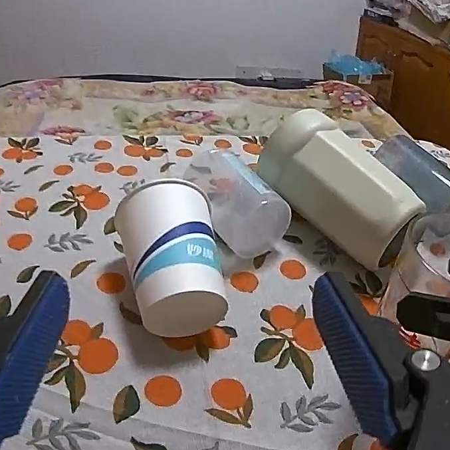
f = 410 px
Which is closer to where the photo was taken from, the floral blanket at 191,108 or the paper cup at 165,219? the paper cup
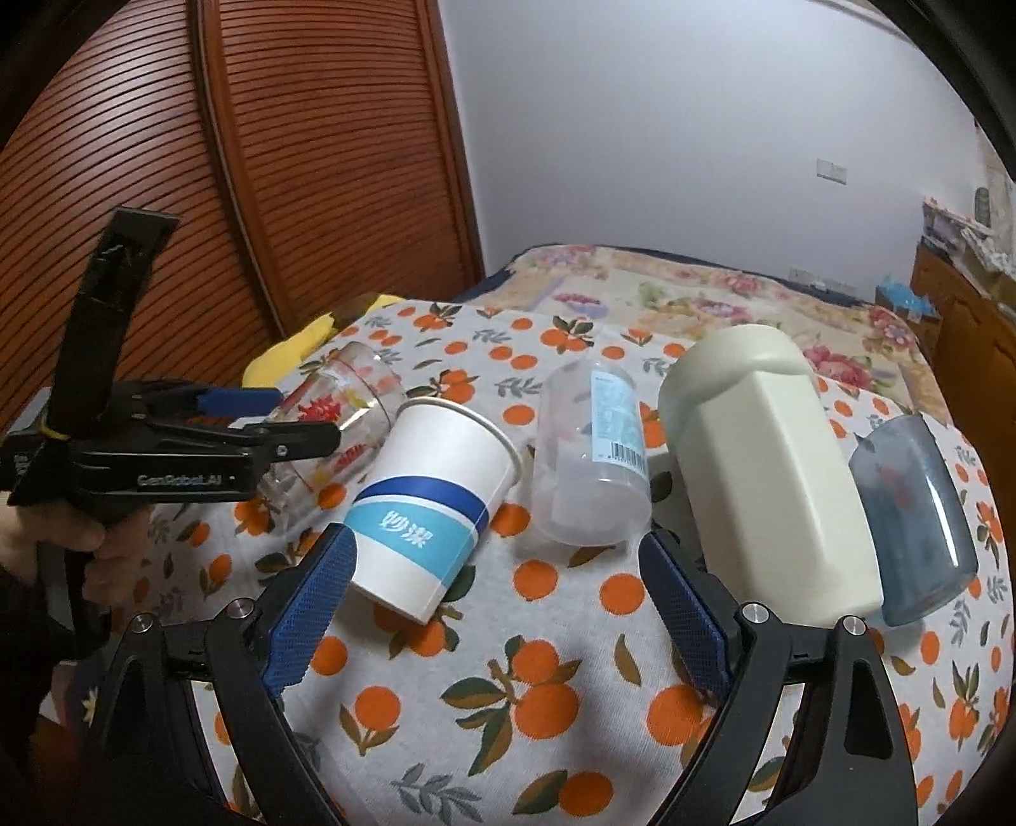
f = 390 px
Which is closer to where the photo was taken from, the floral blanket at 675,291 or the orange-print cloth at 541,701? the orange-print cloth
